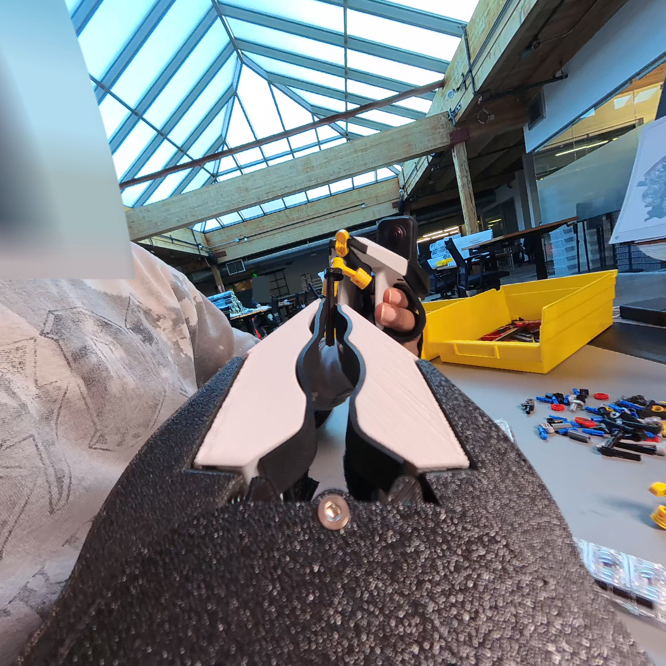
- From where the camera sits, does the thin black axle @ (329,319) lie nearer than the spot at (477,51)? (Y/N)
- Y.
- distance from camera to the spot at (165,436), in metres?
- 0.070 metres or so.
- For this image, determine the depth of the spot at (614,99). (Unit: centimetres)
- Roughly 372.1 centimetres from the viewpoint.
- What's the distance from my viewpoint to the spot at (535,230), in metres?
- About 2.820 metres from the camera.
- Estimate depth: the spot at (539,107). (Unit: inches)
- Approximately 180.9 inches.
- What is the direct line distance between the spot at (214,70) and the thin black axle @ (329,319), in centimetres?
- I'd say 699.3 centimetres.
